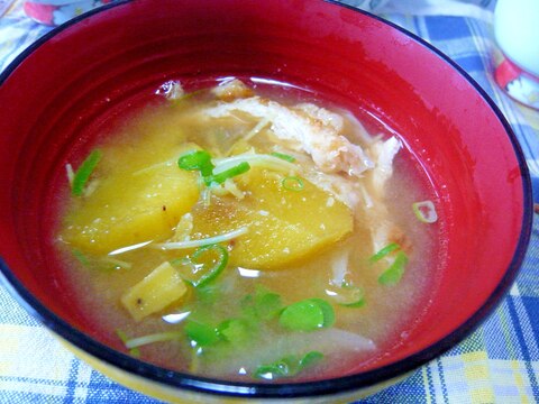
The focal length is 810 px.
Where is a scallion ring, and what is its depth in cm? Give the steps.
Position in the image: (84, 172)
Endpoints: (73, 194), (98, 149)
Size in the image = √((98 − 73)² + (194 − 149)²) = 51 px
True size ≈ 1.2 cm
Distance = focal length × true size / size in the image = 810 × 1.2 / 51 = 19.1 cm
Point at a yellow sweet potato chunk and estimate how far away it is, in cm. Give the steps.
Position in the image: (275, 221)
Endpoints: (194, 221), (353, 221)
Size in the image = 353 − 194 = 159 px
True size ≈ 3.6 cm
Distance = focal length × true size / size in the image = 810 × 3.6 / 159 = 18.3 cm
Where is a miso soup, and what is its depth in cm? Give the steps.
Position in the image: (247, 235)
Endpoints: (58, 221), (432, 251)
Size in the image = √((432 − 58)² + (251 − 221)²) = 375 px
True size ≈ 8.5 cm
Distance = focal length × true size / size in the image = 810 × 8.5 / 375 = 18.4 cm
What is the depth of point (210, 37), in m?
0.22
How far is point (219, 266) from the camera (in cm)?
17.8
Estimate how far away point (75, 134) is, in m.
0.20
